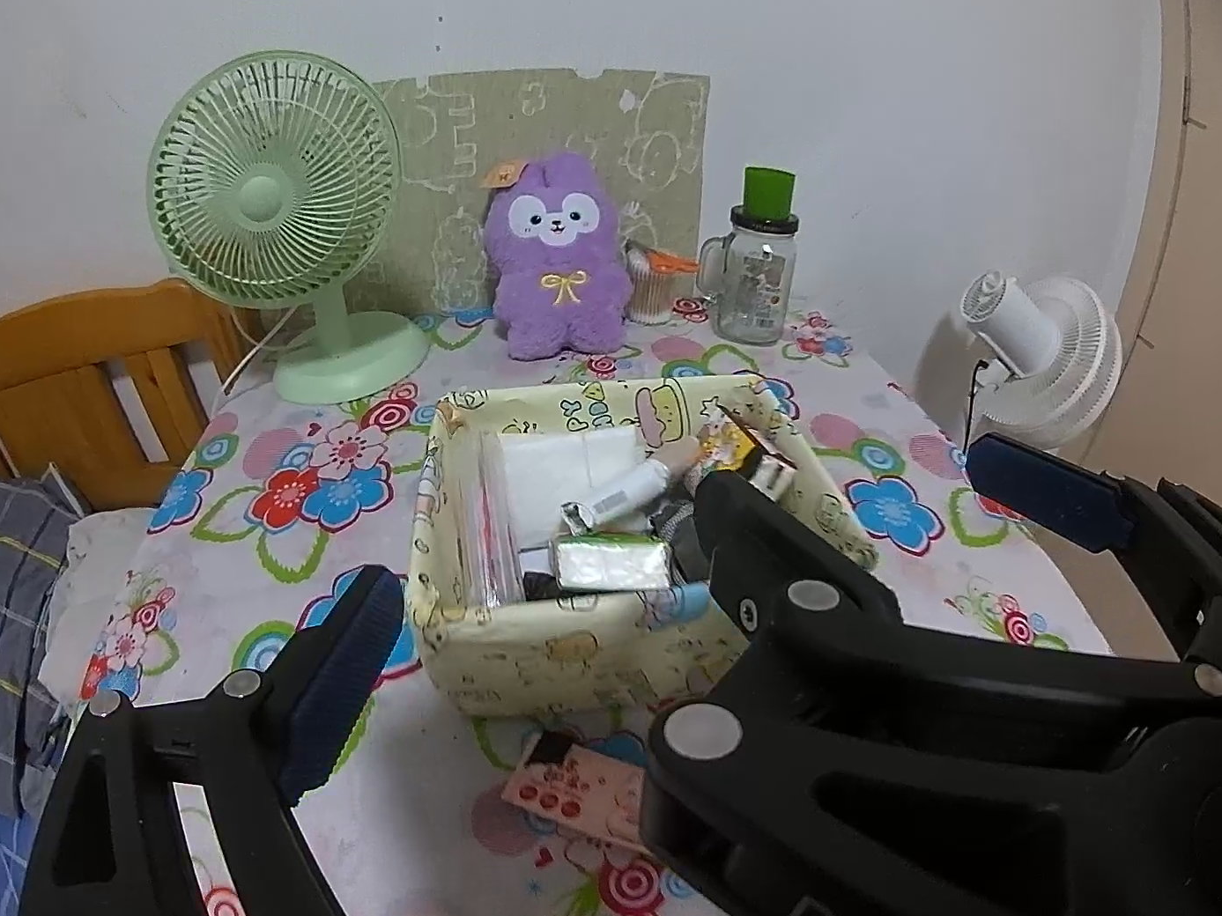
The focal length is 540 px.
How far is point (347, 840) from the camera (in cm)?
18.0
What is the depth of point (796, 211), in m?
0.64
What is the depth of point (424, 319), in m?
0.62
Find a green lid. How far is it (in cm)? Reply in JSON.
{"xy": [768, 188], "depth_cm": 48.3}
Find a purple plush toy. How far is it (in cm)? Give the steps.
Pixel: (553, 228)
Endpoints: (494, 264), (618, 248)
Apparent span = √((618 − 494)² + (264 − 248)²) = 125 px
Real span ≈ 12.7 cm
Depth = focal length × real span ÷ apparent span = 540 × 12.7 ÷ 125 = 54.9 cm
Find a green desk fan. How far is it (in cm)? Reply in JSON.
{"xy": [274, 168], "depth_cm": 31.1}
